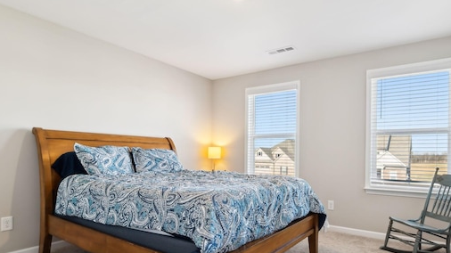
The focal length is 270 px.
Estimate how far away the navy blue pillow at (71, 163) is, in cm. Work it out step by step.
Endpoints: (71, 151), (84, 174)
True span ≈ 26.4 cm
Span in pixels = √((84 - 71)² + (174 - 151)²) = 26 px
Distance from the camera = focal length × true span / span in pixels = 270 × 26.4 / 26 = 274.2 cm
